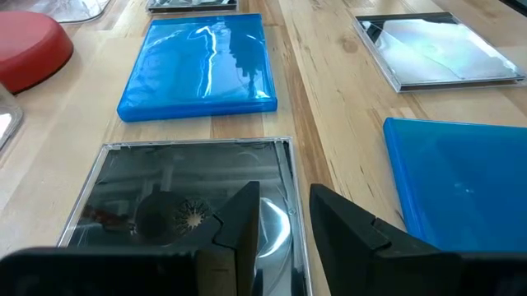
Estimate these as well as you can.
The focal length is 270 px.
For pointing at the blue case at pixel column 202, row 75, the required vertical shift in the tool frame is up.
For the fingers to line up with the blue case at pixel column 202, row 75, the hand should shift 71mm to the left.
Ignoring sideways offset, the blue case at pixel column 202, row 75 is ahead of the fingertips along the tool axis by 164mm.
